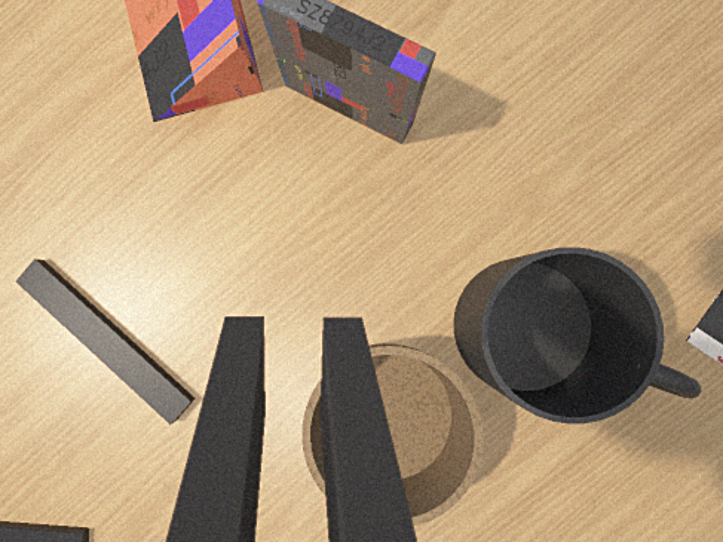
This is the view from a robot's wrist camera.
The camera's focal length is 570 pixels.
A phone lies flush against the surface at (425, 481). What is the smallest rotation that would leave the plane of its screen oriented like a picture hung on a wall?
~4 degrees.

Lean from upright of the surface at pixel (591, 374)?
~0 degrees.

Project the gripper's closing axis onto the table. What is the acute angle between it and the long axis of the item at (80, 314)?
~40 degrees.

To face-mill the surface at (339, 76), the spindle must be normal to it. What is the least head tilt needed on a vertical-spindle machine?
~90 degrees.

